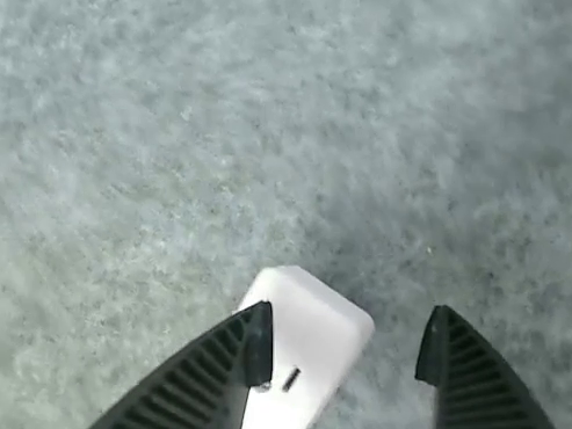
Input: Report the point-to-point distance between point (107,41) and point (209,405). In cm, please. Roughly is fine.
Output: It comes to 14 centimetres.
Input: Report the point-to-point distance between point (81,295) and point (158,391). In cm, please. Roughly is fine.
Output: It comes to 9 centimetres.
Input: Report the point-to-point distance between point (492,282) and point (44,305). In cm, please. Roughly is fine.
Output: It comes to 14 centimetres.
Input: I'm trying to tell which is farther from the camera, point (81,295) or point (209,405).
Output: It's point (81,295).
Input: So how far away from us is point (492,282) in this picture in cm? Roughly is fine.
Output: Its depth is about 13 centimetres.
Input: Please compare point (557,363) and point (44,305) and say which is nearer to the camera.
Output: That's point (557,363).
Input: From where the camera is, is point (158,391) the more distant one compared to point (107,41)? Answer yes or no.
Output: no
